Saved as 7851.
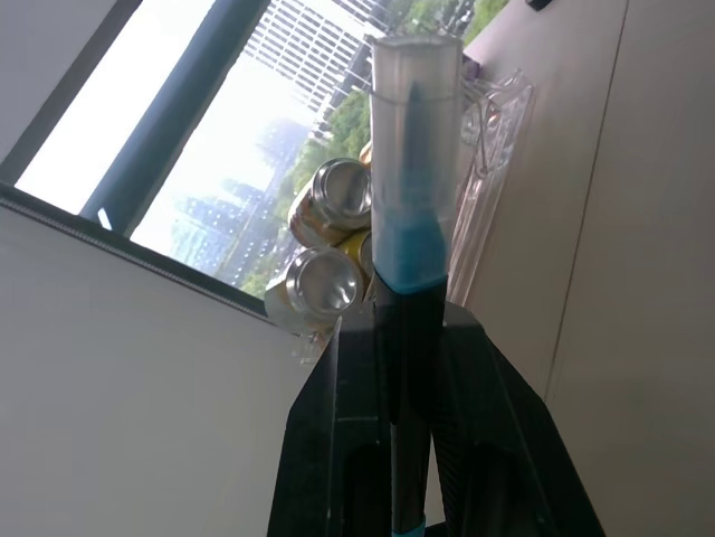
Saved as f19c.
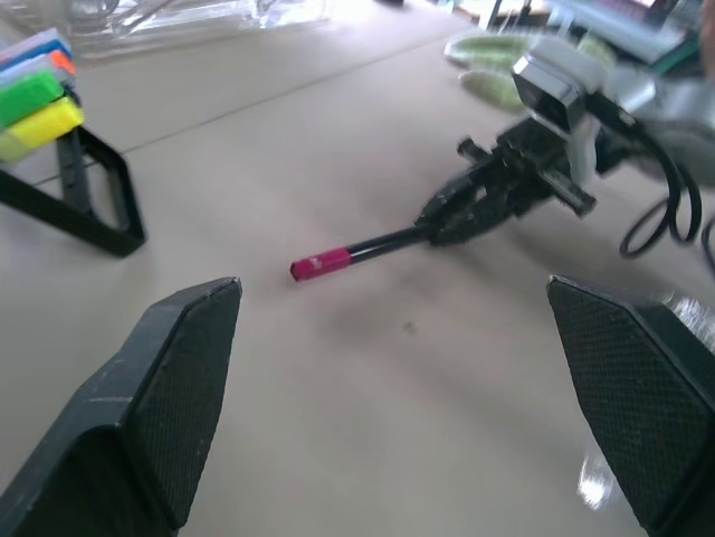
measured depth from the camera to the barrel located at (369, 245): 25.6 centimetres.
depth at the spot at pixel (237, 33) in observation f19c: 47.3 centimetres.
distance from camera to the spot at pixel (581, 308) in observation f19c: 8.8 centimetres.
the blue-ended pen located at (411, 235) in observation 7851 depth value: 6.9 centimetres.
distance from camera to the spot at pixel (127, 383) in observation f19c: 6.0 centimetres.
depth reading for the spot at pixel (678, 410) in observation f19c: 6.1 centimetres.
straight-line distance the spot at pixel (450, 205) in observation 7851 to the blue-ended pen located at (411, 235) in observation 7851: 0.8 centimetres.
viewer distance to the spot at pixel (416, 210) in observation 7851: 6.8 centimetres.
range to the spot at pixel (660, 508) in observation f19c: 6.5 centimetres.
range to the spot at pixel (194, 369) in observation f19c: 7.3 centimetres.
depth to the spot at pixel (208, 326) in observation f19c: 8.0 centimetres.
